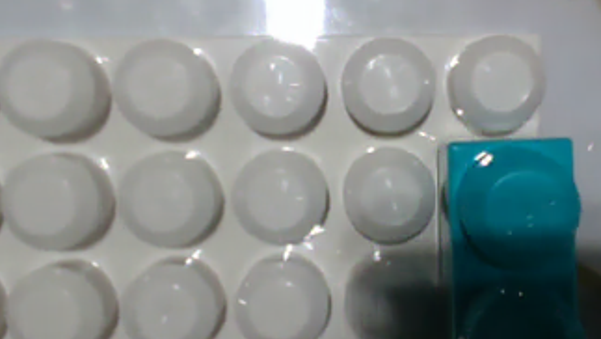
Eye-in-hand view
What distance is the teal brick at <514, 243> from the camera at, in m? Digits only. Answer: 0.190
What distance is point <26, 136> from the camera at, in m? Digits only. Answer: 0.253
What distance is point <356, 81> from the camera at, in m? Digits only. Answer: 0.239
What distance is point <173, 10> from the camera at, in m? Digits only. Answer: 0.277
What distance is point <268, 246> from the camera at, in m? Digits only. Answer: 0.253
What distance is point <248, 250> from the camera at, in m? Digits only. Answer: 0.254
